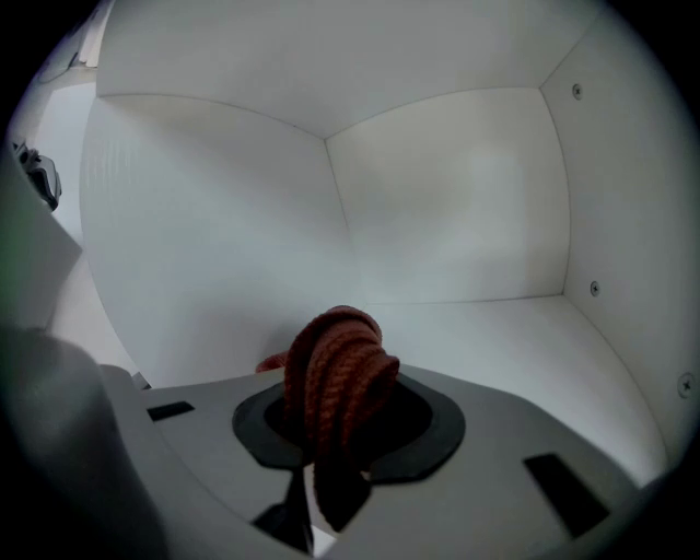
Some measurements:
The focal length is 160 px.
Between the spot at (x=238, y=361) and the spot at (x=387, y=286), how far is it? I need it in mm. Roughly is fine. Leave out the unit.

202

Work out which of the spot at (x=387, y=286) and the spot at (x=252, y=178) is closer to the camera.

spot at (x=252, y=178)

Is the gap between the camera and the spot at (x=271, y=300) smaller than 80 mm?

no

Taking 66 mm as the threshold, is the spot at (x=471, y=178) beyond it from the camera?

yes

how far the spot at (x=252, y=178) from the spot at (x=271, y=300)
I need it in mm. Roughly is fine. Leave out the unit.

123

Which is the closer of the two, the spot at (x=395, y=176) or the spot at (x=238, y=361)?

spot at (x=238, y=361)

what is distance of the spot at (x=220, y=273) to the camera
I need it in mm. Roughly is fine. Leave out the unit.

114

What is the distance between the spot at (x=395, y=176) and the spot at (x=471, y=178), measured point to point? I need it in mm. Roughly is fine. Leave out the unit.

89

